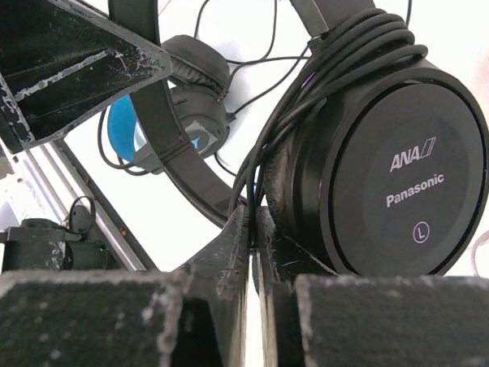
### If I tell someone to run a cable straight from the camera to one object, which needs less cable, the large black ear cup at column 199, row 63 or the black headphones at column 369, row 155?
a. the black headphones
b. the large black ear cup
a

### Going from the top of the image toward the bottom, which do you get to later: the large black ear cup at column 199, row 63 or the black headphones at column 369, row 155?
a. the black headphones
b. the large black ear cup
a

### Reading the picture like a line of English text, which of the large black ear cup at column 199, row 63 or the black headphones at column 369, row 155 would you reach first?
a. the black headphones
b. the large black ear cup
b

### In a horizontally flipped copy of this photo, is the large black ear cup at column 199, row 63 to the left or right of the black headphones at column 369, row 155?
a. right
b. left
a

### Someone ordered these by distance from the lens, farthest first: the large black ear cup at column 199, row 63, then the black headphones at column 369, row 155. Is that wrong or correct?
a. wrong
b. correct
b

